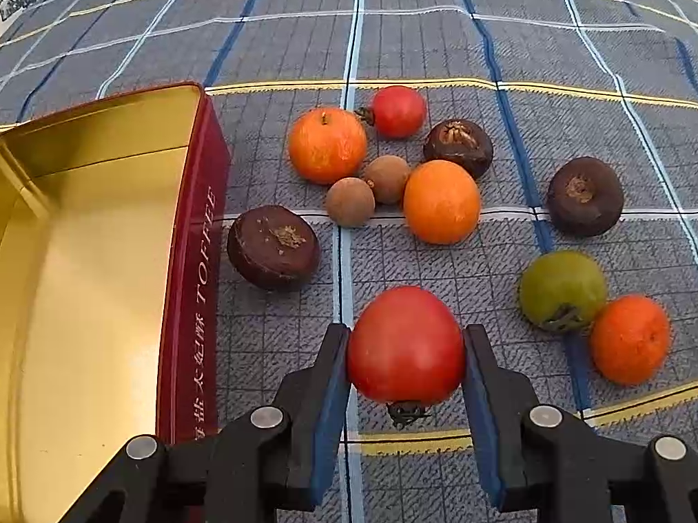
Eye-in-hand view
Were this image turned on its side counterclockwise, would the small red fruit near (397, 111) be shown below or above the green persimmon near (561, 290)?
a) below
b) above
a
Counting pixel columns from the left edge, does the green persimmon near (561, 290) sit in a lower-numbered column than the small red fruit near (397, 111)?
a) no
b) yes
a
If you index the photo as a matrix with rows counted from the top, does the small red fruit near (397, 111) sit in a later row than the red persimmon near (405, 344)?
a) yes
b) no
b
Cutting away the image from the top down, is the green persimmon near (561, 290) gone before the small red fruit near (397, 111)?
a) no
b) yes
a
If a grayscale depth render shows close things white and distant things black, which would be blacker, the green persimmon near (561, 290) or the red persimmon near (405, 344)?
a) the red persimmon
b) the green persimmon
b
